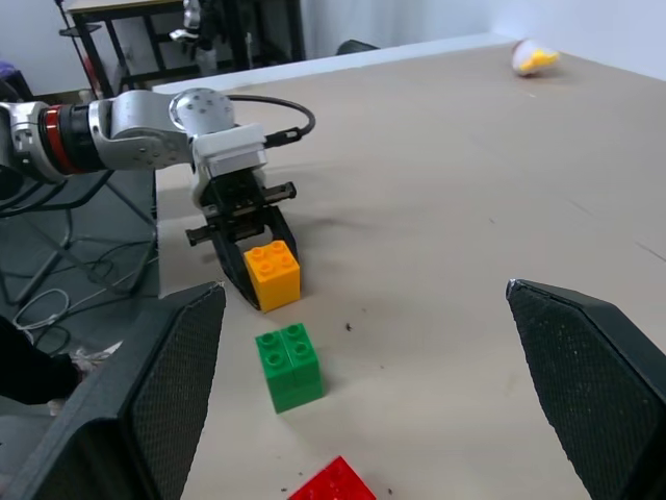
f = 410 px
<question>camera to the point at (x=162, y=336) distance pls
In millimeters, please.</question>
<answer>roughly 69 mm</answer>
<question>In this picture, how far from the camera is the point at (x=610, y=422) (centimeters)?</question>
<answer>roughly 6.6 cm</answer>
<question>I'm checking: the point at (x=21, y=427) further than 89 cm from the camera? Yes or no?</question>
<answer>no</answer>
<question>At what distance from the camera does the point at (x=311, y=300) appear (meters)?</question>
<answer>roughly 0.307 m</answer>
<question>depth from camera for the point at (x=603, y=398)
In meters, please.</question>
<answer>roughly 0.068 m</answer>
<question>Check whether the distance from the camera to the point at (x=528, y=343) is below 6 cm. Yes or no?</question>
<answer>no</answer>
